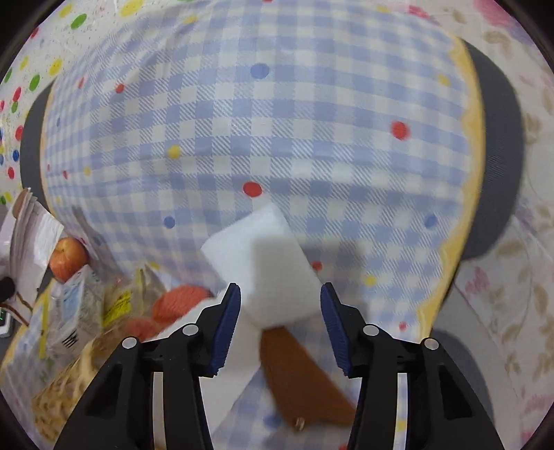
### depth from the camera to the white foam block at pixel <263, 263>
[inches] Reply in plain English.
I'd say 6.9 inches.

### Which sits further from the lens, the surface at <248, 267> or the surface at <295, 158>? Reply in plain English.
The surface at <248, 267> is deeper.

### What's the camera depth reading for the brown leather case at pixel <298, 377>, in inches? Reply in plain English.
About 6.1 inches.

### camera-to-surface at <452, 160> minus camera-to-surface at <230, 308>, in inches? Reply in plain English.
Looks like 1.2 inches.

